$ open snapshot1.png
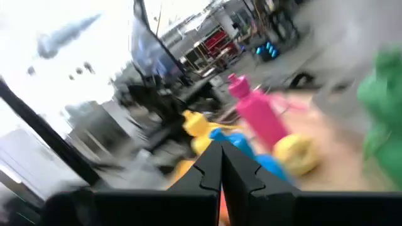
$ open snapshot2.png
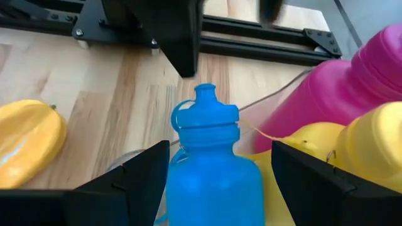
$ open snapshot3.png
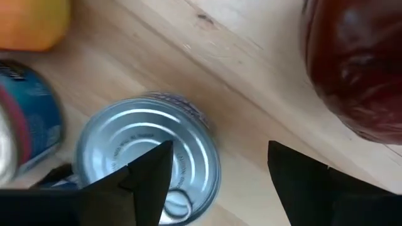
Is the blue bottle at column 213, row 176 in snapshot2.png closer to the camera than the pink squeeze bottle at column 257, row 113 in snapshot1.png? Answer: yes
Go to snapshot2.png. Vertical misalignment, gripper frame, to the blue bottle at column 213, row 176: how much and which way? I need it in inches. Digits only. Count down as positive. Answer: 0.9
